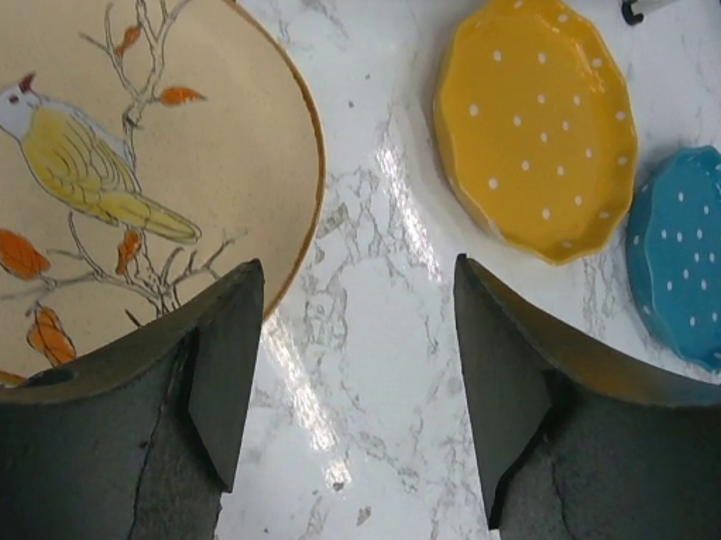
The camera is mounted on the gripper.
Project the fingertip-to-orange plate seen at <534, 117> vector onto the approach axis: how long is it? Use a full sentence. Answer: To be level with the orange plate seen at <534, 117>, the gripper must still advance 22.1 cm.
Distance between end-effector fingertips and the tan plate seen at <114, 138>? Use a full sentence. Answer: The tan plate seen at <114, 138> lies roughly 16.0 cm from the fingertips.
How far should you strafe to line up with the orange plate seen at <534, 117>? Use a full sentence. Answer: The side-to-side move that centers the gripper on the orange plate seen at <534, 117> is 12.6 cm to the right.
